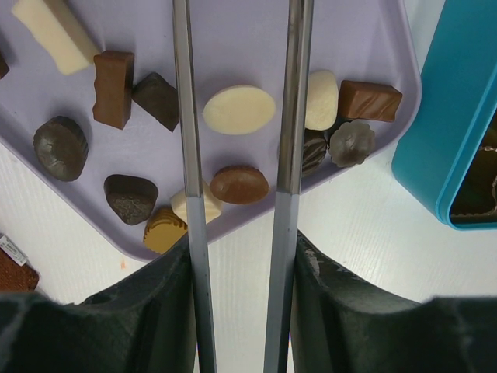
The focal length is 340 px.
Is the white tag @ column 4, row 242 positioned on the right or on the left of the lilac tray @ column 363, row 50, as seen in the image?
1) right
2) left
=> 2
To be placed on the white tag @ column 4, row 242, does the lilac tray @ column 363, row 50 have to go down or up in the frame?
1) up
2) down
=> 2
